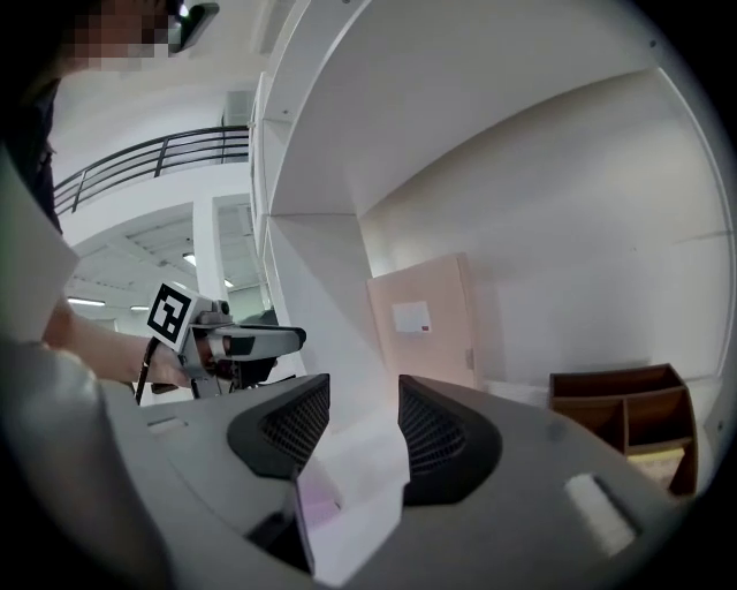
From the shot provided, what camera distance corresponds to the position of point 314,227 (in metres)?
0.368

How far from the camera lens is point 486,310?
285mm

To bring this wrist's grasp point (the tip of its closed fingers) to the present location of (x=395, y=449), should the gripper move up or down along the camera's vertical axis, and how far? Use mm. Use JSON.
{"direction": "down", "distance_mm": 246}

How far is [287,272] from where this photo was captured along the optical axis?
12.87 inches

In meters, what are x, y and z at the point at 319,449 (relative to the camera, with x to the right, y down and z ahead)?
(-0.101, 0.338, 0.288)

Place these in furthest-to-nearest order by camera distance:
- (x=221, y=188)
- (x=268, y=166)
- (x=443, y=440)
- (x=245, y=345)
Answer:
1. (x=221, y=188)
2. (x=268, y=166)
3. (x=245, y=345)
4. (x=443, y=440)

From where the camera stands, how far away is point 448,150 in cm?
23.4

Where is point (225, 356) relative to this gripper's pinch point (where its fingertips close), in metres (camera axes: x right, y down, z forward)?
(-0.154, 0.021, 0.052)

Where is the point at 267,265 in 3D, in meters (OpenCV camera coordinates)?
(-0.336, -0.087, 0.539)

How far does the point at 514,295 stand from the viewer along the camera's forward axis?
9.44 inches

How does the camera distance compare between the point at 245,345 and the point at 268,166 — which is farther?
the point at 268,166

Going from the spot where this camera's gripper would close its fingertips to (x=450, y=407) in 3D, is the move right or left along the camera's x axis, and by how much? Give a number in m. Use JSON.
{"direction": "right", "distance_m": 0.038}

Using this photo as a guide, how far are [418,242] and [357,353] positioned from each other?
294 mm

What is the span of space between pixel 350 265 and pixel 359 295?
74 millimetres

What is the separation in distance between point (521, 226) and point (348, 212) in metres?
0.363

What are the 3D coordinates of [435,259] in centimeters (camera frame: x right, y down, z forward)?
(10.6, -4.9, 25.6)

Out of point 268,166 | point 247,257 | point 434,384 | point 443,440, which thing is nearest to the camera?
point 443,440

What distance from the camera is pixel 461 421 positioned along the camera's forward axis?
0.148 ft

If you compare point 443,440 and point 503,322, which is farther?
point 503,322

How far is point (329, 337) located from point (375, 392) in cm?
19.2

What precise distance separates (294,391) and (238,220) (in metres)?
2.912

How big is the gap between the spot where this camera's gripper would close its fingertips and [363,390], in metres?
0.334

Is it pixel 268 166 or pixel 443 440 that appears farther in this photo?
pixel 268 166

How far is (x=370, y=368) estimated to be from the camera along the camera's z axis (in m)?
0.403

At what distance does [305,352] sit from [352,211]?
344 mm

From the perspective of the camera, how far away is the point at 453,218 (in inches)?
12.02

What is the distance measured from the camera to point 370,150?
0.212 meters
